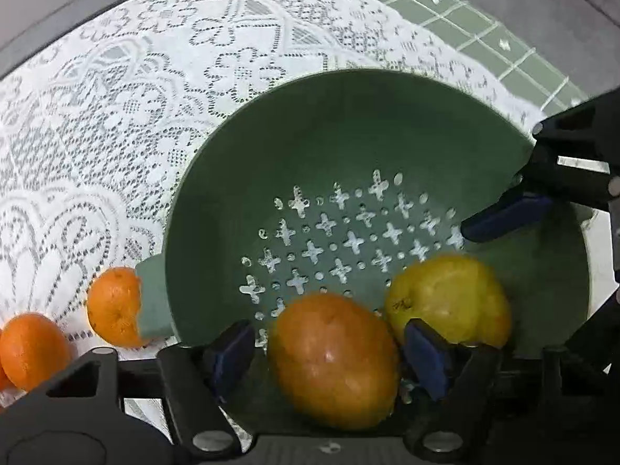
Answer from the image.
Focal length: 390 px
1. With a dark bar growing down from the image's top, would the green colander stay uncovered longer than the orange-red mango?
no
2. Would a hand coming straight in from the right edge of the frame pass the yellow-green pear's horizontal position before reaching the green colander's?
yes
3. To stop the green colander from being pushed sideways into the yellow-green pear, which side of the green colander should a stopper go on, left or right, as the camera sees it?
right
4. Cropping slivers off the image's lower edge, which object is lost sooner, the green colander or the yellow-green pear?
the yellow-green pear
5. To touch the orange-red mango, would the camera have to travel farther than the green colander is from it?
no
